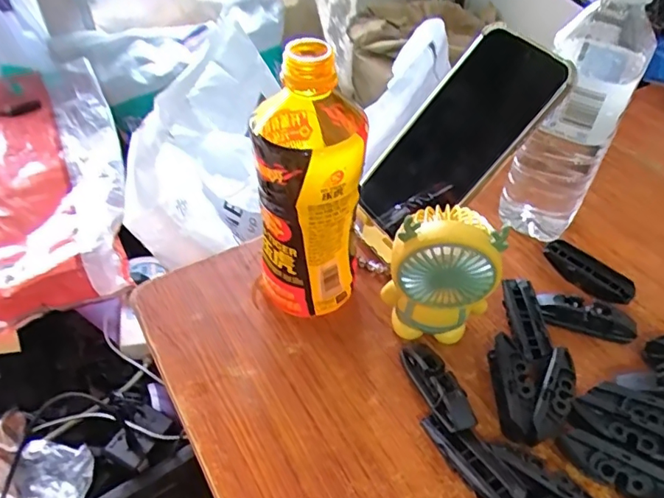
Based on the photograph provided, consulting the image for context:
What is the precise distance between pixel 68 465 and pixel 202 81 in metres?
0.534

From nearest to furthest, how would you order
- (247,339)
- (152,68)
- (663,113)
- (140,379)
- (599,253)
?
(247,339), (599,253), (663,113), (140,379), (152,68)

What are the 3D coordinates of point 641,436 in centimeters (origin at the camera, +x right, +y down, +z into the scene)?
(18.7, 11.3, 31.7)

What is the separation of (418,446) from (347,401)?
0.053 m

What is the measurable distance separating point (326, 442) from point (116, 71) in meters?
0.923

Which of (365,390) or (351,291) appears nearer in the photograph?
(365,390)

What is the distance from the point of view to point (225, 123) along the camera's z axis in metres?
0.850

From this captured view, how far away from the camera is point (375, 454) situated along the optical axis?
0.322 metres

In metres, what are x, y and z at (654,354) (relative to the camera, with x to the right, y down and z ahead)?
(0.227, 0.075, 0.370)

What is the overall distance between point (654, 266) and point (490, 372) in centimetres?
19.4

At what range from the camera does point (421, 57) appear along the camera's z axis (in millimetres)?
648

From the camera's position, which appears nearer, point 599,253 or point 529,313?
point 529,313

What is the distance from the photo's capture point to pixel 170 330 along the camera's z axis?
1.262ft

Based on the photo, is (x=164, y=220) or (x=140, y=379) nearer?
(x=164, y=220)

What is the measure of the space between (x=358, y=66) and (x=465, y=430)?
105.9 centimetres

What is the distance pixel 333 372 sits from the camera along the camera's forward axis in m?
0.362

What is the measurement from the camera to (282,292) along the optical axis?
380mm

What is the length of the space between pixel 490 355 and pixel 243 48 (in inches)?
25.70

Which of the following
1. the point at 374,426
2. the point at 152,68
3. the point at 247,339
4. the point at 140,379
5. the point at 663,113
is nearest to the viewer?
the point at 374,426

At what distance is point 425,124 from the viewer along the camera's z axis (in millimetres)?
407

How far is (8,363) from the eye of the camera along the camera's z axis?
744 mm

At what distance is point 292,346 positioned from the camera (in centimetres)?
37.7

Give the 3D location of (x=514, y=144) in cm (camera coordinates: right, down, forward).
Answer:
(12.4, -7.2, 35.8)
